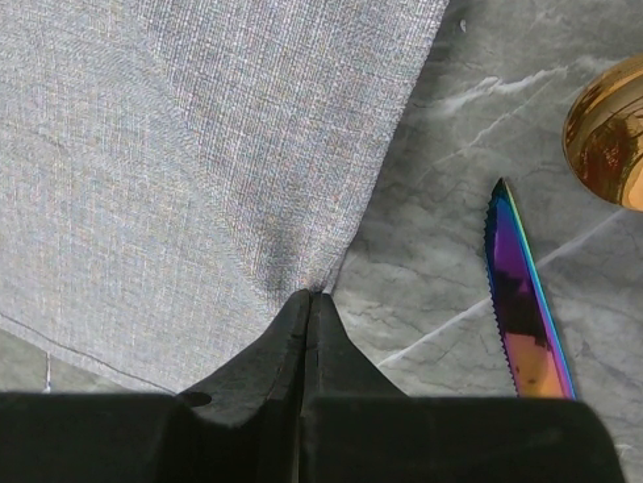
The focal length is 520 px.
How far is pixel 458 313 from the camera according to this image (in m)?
0.187

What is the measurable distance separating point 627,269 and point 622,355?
0.116ft

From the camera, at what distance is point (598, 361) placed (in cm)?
17.9

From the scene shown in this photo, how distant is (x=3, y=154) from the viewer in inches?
8.39

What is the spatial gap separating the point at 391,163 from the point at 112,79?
101 mm

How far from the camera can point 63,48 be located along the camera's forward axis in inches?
7.10

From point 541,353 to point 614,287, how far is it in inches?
1.34

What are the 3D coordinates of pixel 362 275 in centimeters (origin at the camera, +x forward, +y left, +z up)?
(19.1, -1.5, -1.3)

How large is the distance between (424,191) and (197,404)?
114mm

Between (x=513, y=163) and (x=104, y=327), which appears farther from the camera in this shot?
(x=104, y=327)

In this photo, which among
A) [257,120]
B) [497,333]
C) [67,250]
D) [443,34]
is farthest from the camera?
[67,250]

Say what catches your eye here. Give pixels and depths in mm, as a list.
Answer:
- napkin [162,100]: 176 mm
- purple knife [523,311]: 174 mm

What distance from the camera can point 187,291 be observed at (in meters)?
0.220

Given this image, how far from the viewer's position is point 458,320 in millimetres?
188

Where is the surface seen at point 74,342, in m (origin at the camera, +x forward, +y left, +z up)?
(0.261, 0.125, -0.051)

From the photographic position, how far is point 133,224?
0.690 ft

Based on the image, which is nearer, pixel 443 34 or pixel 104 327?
pixel 443 34

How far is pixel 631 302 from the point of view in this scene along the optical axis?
16.5 cm
